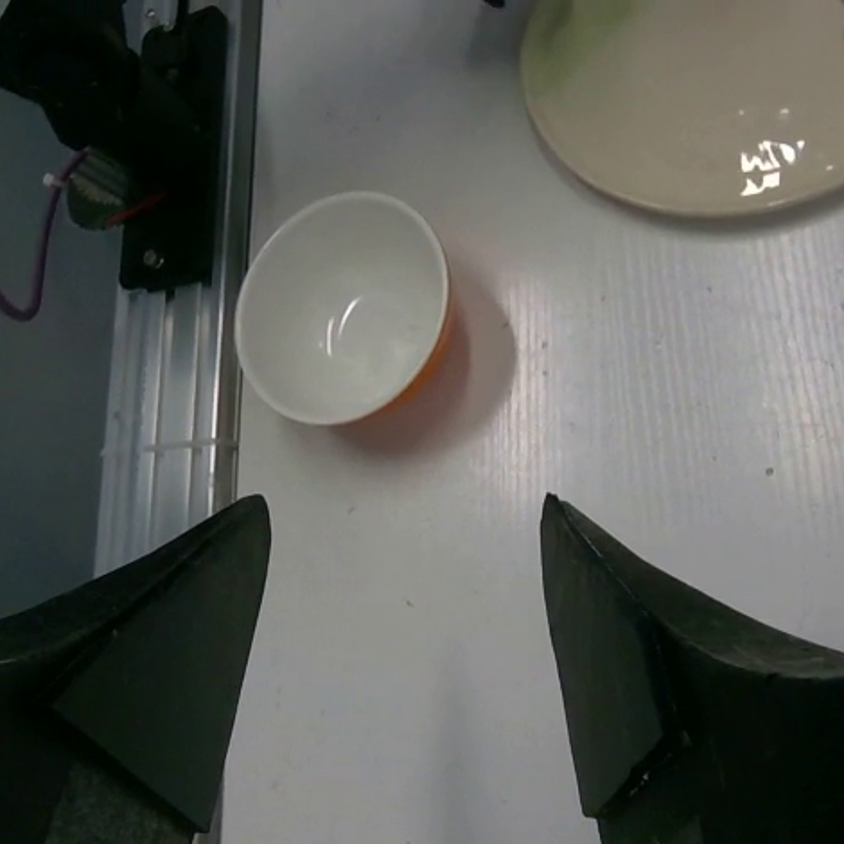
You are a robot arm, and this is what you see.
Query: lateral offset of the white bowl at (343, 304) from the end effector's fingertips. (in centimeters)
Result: Left: 4.2 centimeters
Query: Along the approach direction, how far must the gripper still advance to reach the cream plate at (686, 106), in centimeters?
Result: 26.4 centimeters
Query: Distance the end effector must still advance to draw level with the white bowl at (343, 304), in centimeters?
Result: 21.5 centimeters
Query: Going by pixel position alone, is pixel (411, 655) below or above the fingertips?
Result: Below
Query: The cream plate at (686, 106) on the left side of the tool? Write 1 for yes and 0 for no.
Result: 0
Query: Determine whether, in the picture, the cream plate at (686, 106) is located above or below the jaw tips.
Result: Above
